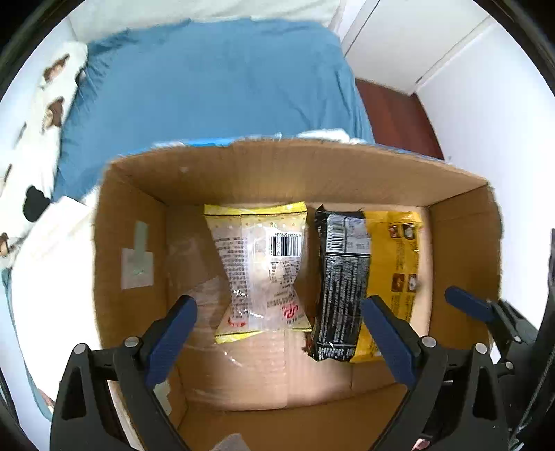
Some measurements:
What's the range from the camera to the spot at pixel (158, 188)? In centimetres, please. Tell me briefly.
In camera coordinates, the spot at pixel (158, 188) has a depth of 15.6 centimetres.

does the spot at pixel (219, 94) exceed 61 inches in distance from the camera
No.

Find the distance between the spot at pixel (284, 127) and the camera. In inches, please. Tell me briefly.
The spot at pixel (284, 127) has a depth from the camera of 25.4 inches.

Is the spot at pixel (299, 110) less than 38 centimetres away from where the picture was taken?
No.

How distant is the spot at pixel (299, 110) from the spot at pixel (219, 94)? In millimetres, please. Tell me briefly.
The spot at pixel (219, 94) and the spot at pixel (299, 110) are 293 millimetres apart.

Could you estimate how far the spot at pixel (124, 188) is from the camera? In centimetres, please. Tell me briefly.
The distance from the camera to the spot at pixel (124, 188) is 12.3 centimetres.

